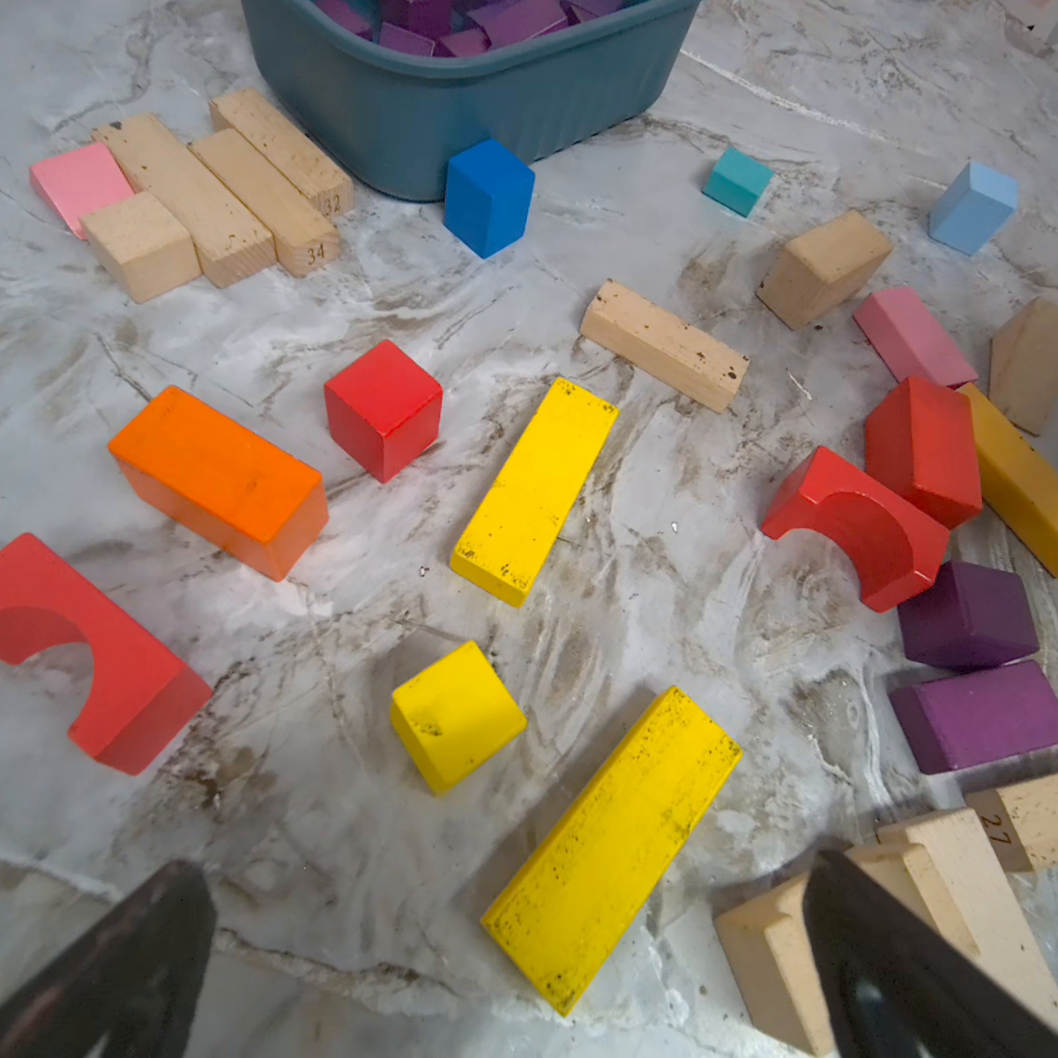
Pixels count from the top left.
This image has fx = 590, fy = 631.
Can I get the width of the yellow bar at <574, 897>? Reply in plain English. The breadth of the yellow bar at <574, 897> is about 0.031 m.
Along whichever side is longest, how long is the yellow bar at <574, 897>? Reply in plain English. The real-world length of the yellow bar at <574, 897> comes to approximately 0.086 m.
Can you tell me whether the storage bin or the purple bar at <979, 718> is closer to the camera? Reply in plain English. When the storage bin and the purple bar at <979, 718> are compared by distance to the camera, the closer is the purple bar.
